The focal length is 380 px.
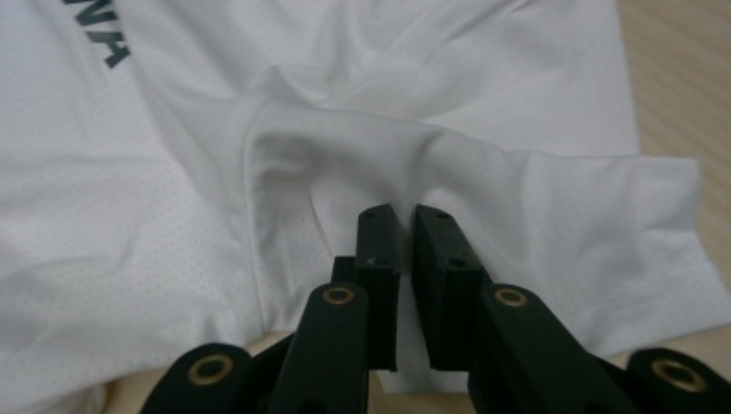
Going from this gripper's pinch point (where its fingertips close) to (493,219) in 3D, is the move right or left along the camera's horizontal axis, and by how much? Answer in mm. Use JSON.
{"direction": "right", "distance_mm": 27}

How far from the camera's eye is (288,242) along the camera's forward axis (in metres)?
0.104

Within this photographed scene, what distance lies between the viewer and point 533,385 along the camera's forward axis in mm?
50

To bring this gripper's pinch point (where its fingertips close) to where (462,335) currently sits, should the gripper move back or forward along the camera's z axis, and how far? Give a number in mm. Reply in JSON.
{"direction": "back", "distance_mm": 38}

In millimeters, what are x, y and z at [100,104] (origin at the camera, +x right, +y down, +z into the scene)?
(-86, -33, 121)

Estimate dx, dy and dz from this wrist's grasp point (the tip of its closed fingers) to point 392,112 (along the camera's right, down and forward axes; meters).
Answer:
(0.000, -0.036, 0.006)

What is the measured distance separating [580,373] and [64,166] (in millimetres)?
136

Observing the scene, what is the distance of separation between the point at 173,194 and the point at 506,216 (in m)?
0.096

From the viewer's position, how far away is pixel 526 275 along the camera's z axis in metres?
0.099

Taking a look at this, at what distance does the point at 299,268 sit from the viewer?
102mm

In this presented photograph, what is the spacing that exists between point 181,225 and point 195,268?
0.55 inches

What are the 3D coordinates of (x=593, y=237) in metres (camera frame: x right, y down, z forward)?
(0.061, 0.008, 0.099)

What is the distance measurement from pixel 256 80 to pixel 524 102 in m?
0.090

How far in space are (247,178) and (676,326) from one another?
0.384 ft

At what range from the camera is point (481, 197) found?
106 millimetres

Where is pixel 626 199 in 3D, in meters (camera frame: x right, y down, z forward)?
(0.071, -0.002, 0.101)

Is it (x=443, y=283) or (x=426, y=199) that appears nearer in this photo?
(x=443, y=283)

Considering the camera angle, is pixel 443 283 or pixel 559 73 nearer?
pixel 443 283

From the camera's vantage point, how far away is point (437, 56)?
0.412ft

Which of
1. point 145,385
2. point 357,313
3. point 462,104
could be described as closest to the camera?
point 357,313

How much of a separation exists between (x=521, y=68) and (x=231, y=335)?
12.1 centimetres

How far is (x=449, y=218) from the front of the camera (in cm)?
9.4

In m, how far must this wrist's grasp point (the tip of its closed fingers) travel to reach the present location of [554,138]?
0.056

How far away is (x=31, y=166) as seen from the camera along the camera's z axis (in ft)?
0.354

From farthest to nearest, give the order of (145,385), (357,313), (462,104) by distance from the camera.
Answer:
(462,104) → (145,385) → (357,313)

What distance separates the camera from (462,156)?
0.107 meters
